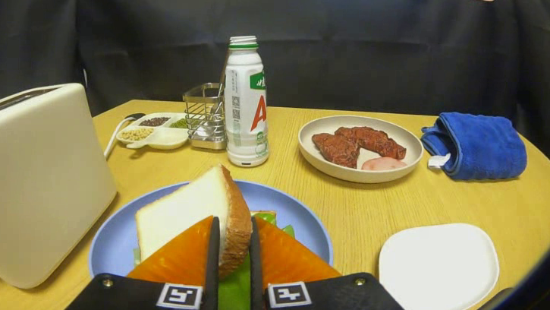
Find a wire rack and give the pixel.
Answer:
(205, 117)

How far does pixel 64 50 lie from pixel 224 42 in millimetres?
619

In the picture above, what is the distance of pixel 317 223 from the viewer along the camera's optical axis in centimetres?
22.6

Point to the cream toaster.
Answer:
[14, 181]

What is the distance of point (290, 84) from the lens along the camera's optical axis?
646mm

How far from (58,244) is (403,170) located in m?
0.41

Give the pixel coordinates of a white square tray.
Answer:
(438, 268)

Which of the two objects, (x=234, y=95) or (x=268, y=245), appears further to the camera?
(x=234, y=95)

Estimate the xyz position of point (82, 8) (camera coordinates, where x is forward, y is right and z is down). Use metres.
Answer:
(0.534, -0.679, -0.589)

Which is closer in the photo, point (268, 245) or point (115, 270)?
point (268, 245)

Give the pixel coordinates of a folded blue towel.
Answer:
(476, 144)

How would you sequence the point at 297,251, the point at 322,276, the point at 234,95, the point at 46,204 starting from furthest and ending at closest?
1. the point at 234,95
2. the point at 46,204
3. the point at 297,251
4. the point at 322,276

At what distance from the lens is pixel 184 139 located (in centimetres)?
41.9

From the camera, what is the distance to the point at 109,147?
1.240 feet

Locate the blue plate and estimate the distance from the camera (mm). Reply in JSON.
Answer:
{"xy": [305, 216], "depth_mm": 243}

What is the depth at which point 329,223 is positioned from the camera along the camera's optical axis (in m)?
0.27

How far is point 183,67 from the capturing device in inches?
25.43

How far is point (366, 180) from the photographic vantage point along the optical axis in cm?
31.8

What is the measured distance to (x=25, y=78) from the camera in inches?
17.84

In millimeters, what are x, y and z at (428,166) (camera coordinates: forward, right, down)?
(351, 252, 30)

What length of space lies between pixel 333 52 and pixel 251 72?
0.38m

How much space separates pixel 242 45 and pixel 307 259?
0.29 metres

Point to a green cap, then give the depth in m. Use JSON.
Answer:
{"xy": [243, 45], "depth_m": 0.293}
